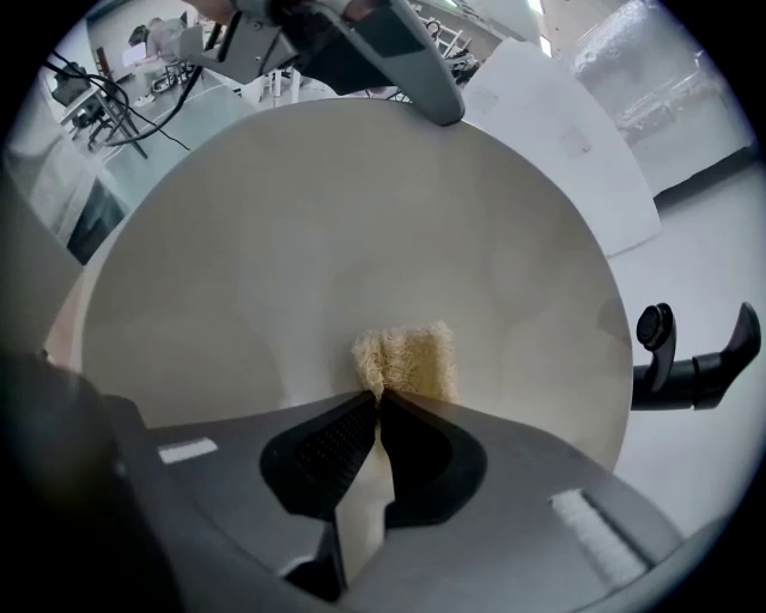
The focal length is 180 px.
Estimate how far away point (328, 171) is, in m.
0.103
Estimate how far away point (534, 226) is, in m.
0.104
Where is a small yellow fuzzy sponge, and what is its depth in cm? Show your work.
Position in the image: (407, 358)
Edge pixels: (356, 370), (454, 360)
Size in pixels = sqrt((454 - 356)^2 + (370 - 360)^2) = 99 px
Actual size: about 6.6 cm
Distance = focal length * actual size / size in pixels = 180 * 6.6 / 99 = 12.0 cm
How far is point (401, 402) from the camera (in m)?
0.087
